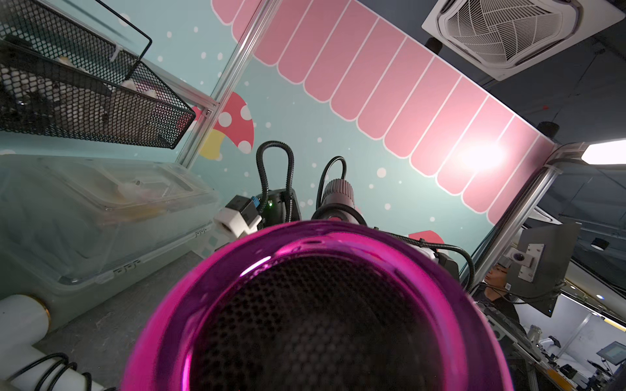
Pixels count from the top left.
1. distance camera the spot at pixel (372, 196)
The camera is 0.733 m from the spot at pixel (372, 196).
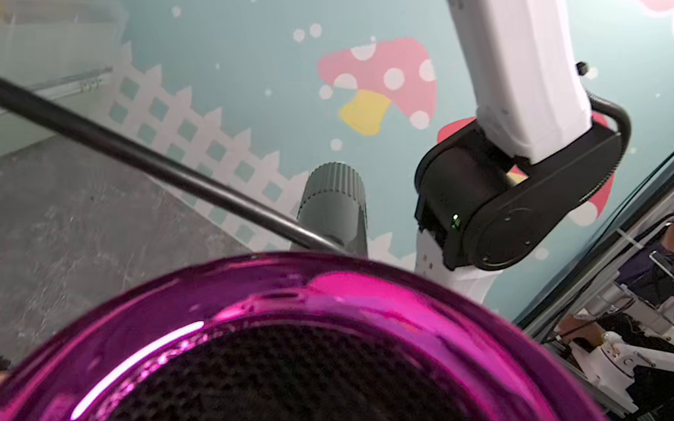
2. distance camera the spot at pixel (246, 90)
The camera is 0.721 m from the spot at pixel (246, 90).
